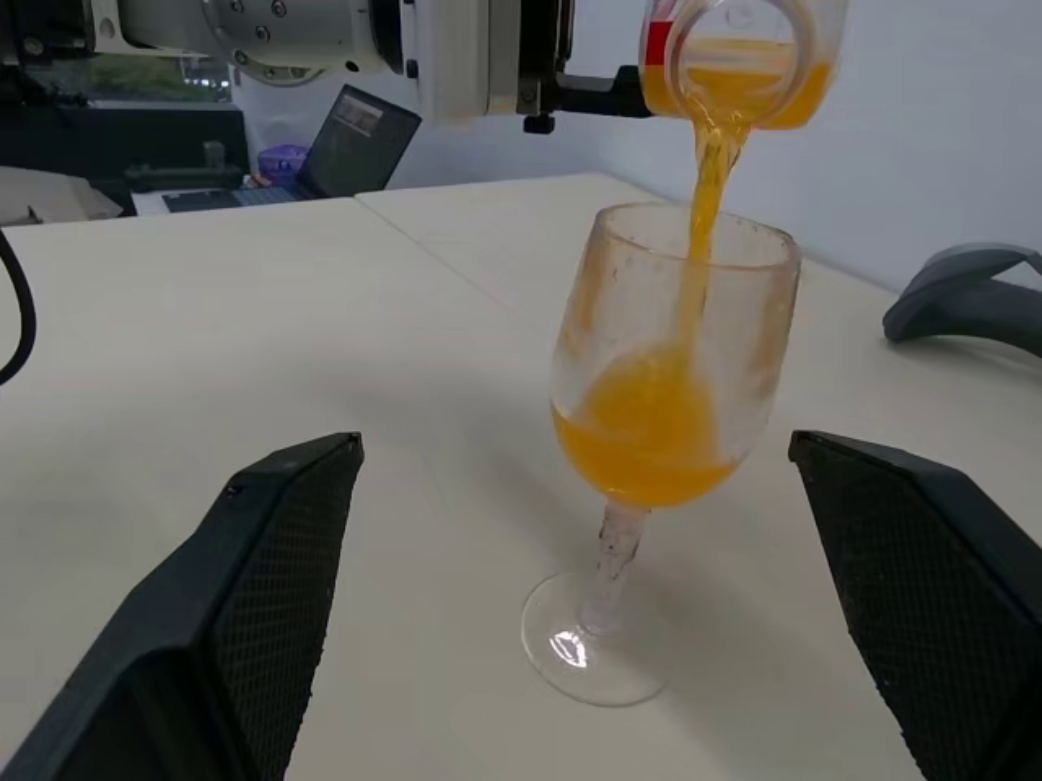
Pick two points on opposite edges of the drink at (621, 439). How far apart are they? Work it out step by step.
Actual size ≈ 4.6 cm
Edge pixels: (570, 456), (714, 410)
Size in pixels = √((714 − 570)² + (456 − 410)²) = 151 px
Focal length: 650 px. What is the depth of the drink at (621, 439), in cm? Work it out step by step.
Depth = focal length × actual size ÷ size in pixels = 650 × 4.6 ÷ 151 = 19.8 cm
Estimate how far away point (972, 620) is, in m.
0.064
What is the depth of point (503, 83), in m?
0.203
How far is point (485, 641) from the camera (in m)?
0.259
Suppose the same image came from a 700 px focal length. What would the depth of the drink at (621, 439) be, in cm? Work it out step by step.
Depth = focal length × actual size ÷ size in pixels = 700 × 4.6 ÷ 151 = 21.3 cm
